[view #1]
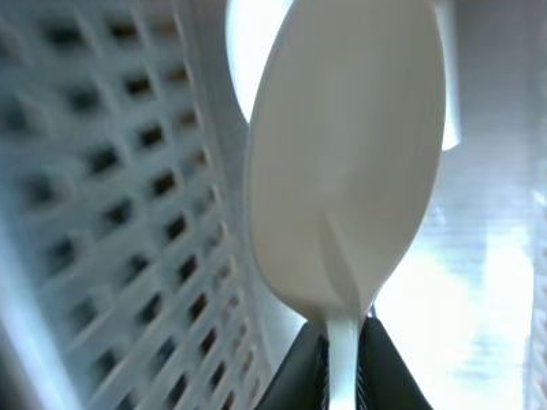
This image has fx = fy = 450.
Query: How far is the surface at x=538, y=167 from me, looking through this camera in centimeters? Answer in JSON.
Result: {"result_cm": 13.1}
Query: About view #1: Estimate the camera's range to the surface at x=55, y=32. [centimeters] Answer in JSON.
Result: {"result_cm": 9.2}
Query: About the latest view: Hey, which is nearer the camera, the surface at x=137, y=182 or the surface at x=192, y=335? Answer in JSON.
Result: {"result": "surface at x=137, y=182"}
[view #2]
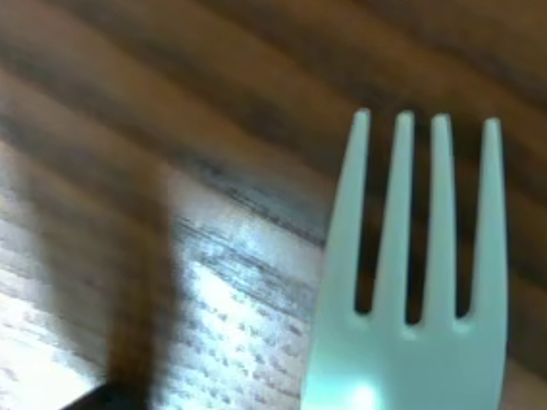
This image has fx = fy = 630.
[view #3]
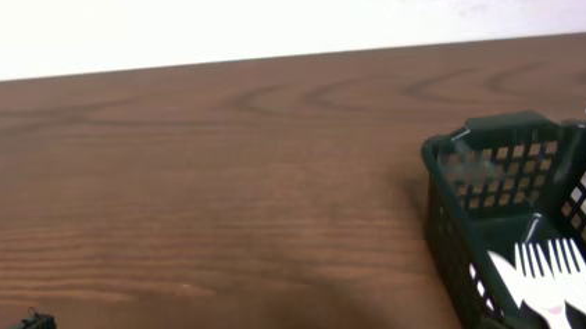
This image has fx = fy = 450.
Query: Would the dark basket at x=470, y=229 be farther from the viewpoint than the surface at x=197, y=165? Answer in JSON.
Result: {"result": false}
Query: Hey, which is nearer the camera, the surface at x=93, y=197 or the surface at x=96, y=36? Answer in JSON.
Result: {"result": "surface at x=93, y=197"}
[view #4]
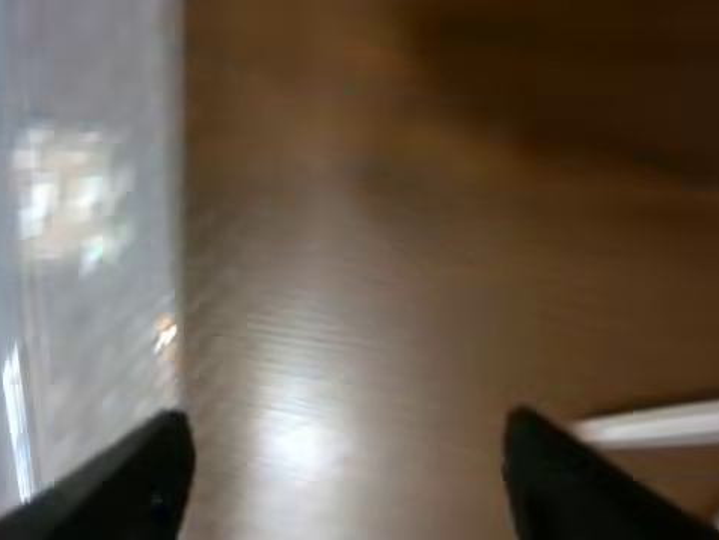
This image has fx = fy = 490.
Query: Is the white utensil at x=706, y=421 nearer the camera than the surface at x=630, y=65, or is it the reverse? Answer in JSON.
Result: {"result": "surface at x=630, y=65"}
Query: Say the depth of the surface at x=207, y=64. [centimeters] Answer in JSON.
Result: {"result_cm": 15.7}
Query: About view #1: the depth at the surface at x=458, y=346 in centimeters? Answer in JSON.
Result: {"result_cm": 16.3}
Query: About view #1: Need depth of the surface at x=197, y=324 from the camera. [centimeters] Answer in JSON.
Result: {"result_cm": 14.2}
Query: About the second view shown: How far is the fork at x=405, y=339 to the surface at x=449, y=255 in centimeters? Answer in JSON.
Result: {"result_cm": 1.2}
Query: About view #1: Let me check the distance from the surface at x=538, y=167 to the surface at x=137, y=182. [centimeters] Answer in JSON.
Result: {"result_cm": 11.9}
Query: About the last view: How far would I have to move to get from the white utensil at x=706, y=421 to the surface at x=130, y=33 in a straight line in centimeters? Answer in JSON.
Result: {"result_cm": 23.9}
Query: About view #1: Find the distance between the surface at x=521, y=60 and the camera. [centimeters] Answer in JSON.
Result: {"result_cm": 12.1}
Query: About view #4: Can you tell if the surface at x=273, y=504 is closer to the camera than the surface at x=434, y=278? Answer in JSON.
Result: {"result": false}
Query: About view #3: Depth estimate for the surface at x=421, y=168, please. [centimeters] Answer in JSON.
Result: {"result_cm": 42.6}
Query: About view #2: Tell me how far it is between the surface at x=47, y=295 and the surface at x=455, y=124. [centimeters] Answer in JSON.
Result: {"result_cm": 6.0}
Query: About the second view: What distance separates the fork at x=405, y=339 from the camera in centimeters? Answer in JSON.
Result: {"result_cm": 7.5}
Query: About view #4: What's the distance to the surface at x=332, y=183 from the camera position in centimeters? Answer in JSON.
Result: {"result_cm": 16.5}
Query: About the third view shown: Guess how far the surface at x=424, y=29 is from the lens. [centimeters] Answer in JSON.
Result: {"result_cm": 58.4}
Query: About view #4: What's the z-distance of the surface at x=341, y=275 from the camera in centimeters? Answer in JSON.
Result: {"result_cm": 17.3}
